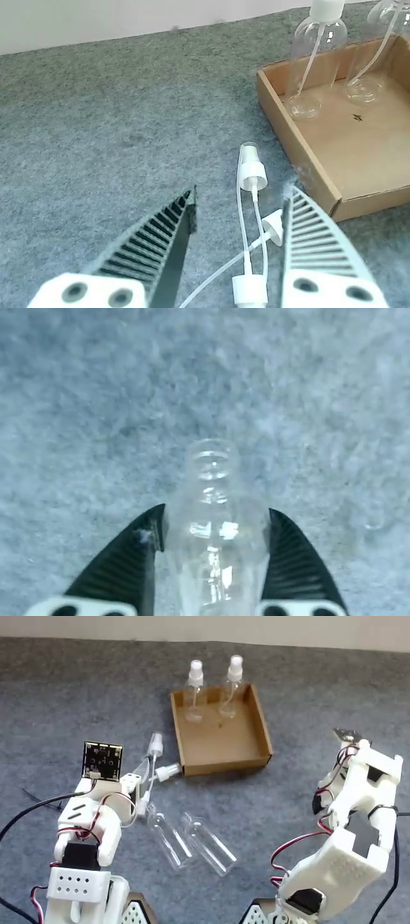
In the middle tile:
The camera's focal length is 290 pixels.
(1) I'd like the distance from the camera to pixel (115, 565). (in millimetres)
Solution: 89
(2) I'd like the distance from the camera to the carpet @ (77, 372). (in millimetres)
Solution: 106
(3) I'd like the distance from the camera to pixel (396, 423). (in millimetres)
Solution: 102
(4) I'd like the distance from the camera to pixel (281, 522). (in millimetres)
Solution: 110
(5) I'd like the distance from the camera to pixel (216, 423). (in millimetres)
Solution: 110
